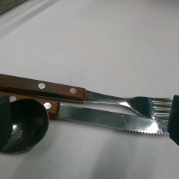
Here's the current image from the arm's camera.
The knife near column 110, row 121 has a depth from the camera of 0.13 m.
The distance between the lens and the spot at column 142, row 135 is 0.14 m.
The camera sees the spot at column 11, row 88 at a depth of 0.13 m.
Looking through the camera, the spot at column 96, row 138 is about 0.13 m away.
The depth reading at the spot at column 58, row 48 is 0.18 m.
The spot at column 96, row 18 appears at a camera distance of 0.23 m.
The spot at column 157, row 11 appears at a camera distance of 0.27 m.
